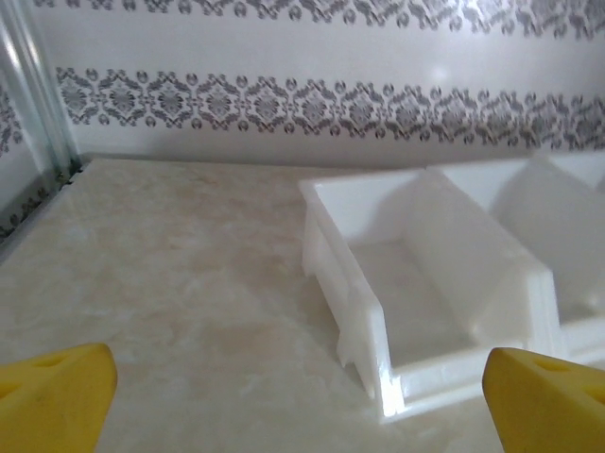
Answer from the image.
line length the containers at column 354, row 321 to the point at column 129, row 175:
35.3 centimetres
estimated depth of the containers at column 354, row 321:
22.7 centimetres
camera range to the point at column 179, row 266:
33.6 centimetres
depth at the point at column 129, row 175:
45.4 centimetres
direct distance the point at column 371, row 49–the point at column 177, row 190:
27.6 centimetres
the point at column 572, row 206 / the point at column 179, row 266 distance:
35.5 centimetres
real distance the point at column 471, row 231 to the point at column 287, row 29:
29.6 centimetres
